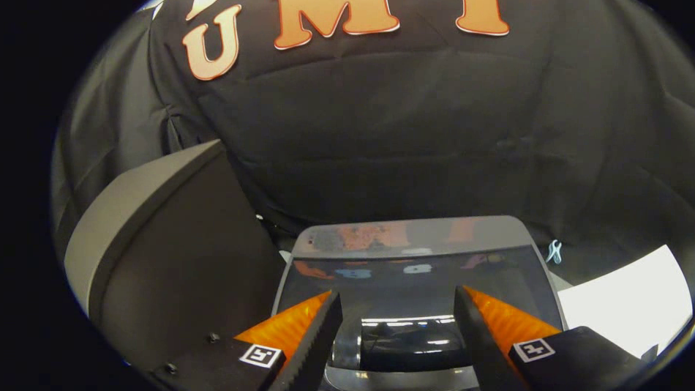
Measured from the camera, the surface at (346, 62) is 0.58 m away.
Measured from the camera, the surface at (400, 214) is 0.93 m away.
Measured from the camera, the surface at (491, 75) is 0.50 m away.
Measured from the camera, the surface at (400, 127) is 0.69 m away.
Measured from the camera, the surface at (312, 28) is 0.52 m away.
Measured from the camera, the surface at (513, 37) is 0.40 m away.
